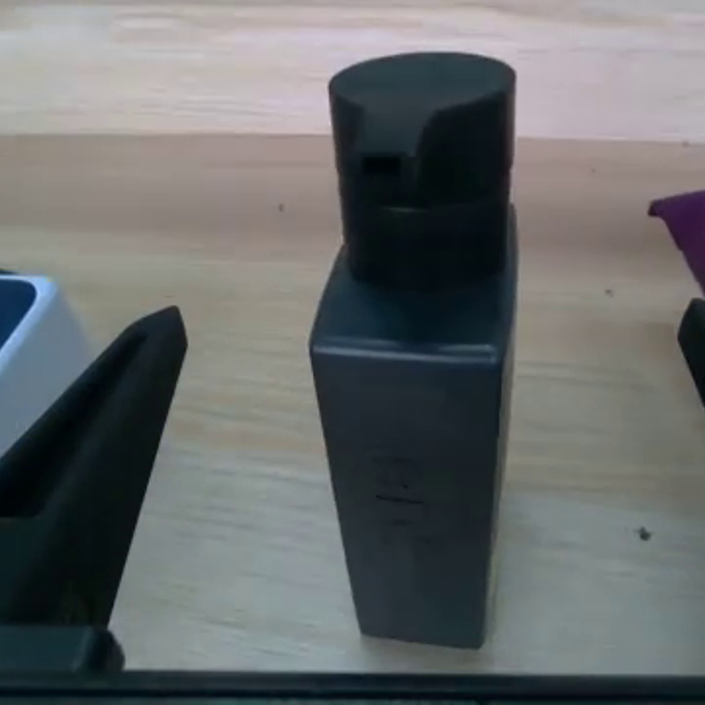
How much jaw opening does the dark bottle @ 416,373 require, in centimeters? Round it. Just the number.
3
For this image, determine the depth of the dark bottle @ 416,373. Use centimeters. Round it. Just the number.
10
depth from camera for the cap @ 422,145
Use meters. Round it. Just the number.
0.09
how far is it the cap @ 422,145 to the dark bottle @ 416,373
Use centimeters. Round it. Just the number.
3
